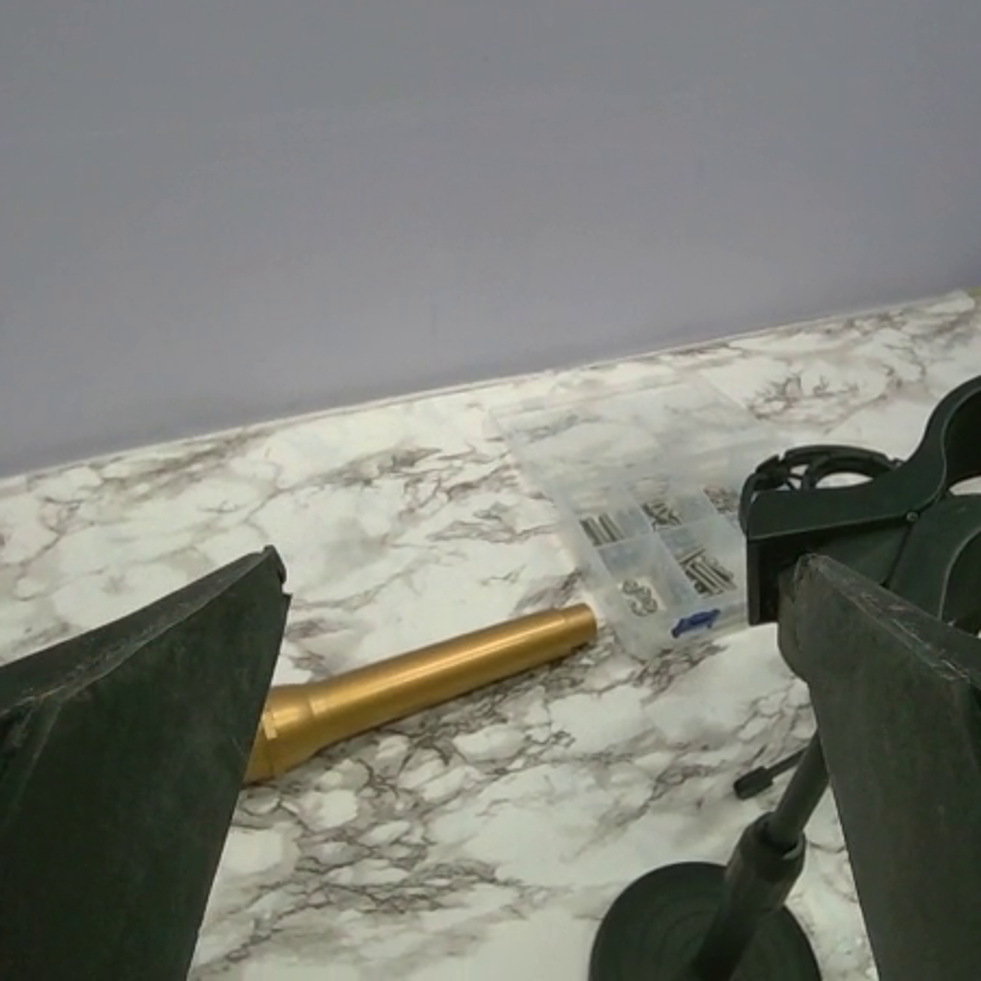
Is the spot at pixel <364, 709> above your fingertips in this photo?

no

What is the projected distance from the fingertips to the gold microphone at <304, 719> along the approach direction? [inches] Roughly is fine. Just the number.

4

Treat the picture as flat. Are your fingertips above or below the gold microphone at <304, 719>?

above

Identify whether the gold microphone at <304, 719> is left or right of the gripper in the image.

left

